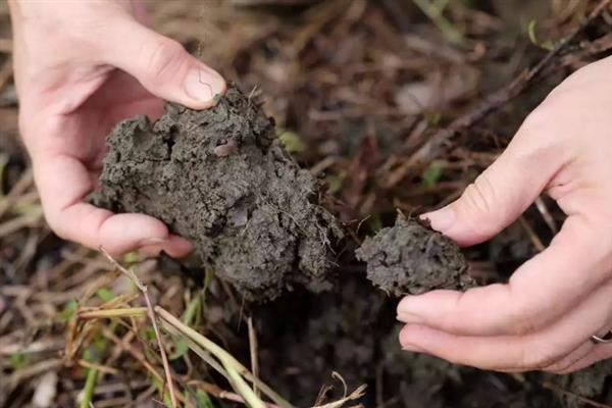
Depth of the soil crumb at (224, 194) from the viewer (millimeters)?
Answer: 410
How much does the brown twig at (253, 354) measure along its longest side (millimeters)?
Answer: 35
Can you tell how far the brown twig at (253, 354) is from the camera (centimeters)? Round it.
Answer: 45
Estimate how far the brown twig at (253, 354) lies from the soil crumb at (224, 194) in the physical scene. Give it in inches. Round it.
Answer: 3
